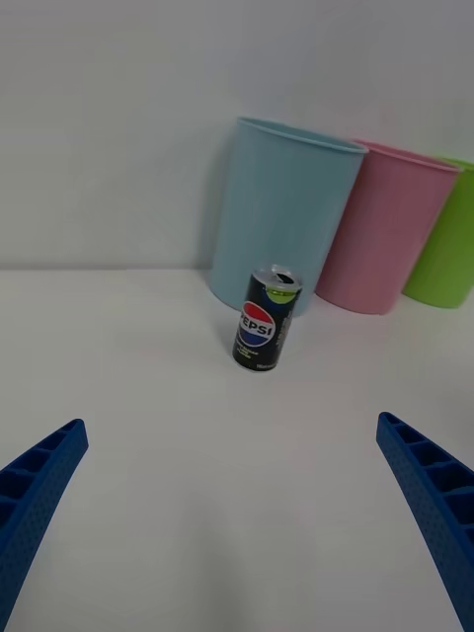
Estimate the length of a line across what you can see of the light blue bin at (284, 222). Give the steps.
Real span ~ 14.9 cm
Edge pixels: (220, 207), (333, 236)
Apparent span = sqrt((333 - 220)**2 + (236 - 207)**2) = 117 px
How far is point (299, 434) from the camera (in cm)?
34.4
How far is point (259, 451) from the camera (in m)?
0.32
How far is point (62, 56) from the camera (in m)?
0.41
